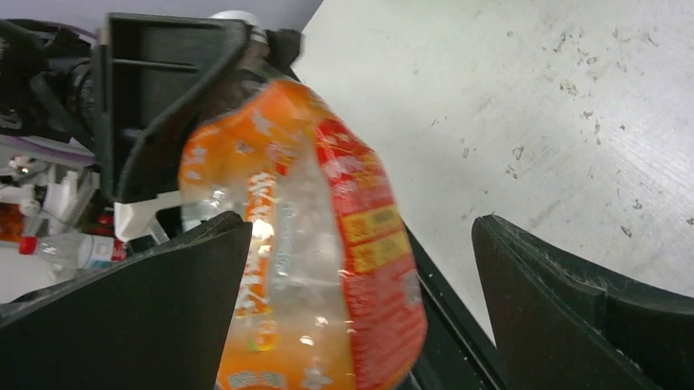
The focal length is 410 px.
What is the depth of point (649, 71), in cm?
36.1
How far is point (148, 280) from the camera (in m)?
0.083
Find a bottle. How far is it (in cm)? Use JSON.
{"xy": [74, 250], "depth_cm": 80.7}
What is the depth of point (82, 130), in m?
0.260
